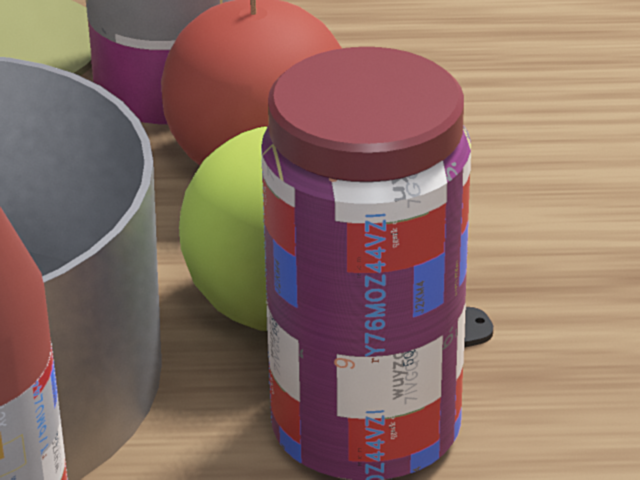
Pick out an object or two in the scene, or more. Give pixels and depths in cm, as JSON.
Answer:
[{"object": "jar", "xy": [366, 260], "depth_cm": 66.1}]

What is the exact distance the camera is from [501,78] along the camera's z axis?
0.954m

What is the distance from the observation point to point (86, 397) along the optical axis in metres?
0.712

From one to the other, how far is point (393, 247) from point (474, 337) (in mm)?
140

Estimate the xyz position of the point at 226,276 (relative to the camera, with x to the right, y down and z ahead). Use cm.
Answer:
(-3.6, 1.4, 75.9)

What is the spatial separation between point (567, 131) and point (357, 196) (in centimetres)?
28.8

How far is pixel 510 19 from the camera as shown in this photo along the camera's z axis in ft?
3.281

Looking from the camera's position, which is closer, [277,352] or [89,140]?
[277,352]

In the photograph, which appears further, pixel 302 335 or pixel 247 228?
pixel 247 228

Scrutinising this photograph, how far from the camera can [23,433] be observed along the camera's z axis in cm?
59.9

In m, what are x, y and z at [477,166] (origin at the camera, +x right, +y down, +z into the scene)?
(0.070, -0.033, 0.893)

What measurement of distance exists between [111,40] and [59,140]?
0.122m

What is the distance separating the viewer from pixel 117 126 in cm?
76.5

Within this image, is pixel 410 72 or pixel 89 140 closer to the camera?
pixel 410 72

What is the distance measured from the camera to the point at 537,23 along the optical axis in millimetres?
996

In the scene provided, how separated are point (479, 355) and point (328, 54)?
0.159m

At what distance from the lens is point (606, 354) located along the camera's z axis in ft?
2.574

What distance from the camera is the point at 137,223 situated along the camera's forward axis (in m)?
0.706
